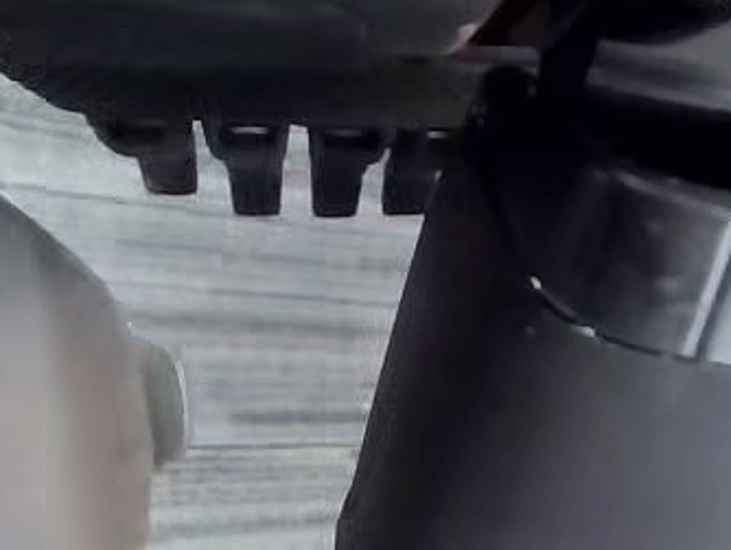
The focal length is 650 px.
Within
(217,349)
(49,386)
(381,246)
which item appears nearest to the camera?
(49,386)

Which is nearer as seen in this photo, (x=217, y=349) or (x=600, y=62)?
(x=600, y=62)

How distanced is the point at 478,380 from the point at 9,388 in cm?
4.7

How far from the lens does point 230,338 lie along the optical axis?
0.51 m

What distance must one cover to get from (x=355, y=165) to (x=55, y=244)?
0.07 meters

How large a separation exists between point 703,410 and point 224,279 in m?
0.49

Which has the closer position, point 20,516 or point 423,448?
point 423,448

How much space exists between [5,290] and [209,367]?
44.8 cm

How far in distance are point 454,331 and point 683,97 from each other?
0.074ft

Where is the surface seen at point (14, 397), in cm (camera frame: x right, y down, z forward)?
(-3.6, 1.3, 6.6)

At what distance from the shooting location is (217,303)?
508 mm

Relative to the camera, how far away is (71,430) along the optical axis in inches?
3.17

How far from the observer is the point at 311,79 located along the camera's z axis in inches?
2.76

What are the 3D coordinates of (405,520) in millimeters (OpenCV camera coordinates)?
(3, 19, 50)

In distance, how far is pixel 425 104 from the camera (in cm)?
8.4

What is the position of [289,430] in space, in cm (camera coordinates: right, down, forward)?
(-6.1, 12.3, 51.1)

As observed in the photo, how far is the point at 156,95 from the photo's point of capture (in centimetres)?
7.2

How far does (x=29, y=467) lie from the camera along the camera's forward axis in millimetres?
77

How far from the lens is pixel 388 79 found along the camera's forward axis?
7.5 centimetres

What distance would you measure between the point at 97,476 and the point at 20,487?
15mm

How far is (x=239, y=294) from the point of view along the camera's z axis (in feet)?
1.70

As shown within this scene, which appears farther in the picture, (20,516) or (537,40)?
(20,516)

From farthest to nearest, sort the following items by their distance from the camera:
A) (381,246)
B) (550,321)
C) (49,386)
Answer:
(381,246) → (49,386) → (550,321)
